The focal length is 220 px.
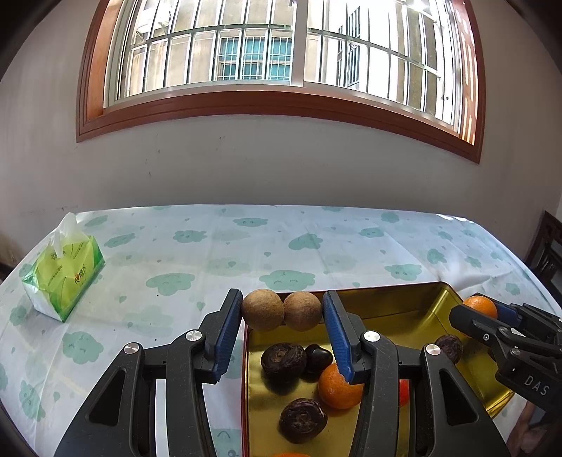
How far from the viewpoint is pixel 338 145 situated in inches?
21.78

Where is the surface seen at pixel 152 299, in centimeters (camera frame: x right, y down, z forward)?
(-15.9, 7.5, 22.4)

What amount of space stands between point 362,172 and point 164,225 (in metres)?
0.544

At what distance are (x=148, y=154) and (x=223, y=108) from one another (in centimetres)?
26.1

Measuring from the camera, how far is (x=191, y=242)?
0.345m

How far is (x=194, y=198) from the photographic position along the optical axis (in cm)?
59.1

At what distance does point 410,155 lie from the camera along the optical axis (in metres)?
0.572

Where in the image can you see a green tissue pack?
(65, 274)

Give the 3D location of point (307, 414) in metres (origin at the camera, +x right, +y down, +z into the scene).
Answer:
(0.018, 0.122, 0.113)

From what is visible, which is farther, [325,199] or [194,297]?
[325,199]

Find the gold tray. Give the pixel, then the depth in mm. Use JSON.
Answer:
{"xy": [397, 306], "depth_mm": 217}

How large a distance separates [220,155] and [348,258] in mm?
432

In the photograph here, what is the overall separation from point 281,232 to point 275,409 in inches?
11.75

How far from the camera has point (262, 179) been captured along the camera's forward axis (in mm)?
585

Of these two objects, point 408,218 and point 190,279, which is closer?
point 190,279

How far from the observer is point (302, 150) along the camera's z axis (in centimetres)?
55.6

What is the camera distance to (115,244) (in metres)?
0.314

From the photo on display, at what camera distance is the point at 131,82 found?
1.740ft

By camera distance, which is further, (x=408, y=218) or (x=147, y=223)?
(x=408, y=218)
